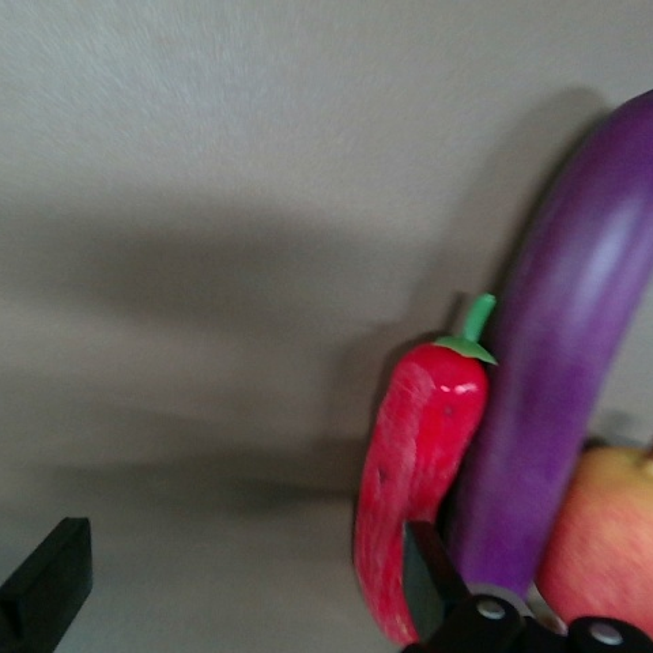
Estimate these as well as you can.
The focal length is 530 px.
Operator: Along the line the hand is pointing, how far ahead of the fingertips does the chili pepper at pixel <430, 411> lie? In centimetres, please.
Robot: 1.2 centimetres
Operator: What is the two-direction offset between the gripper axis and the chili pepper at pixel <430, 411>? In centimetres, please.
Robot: right: 5.9 centimetres; up: 3.5 centimetres
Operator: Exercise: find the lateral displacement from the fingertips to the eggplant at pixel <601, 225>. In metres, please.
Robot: right: 0.106 metres
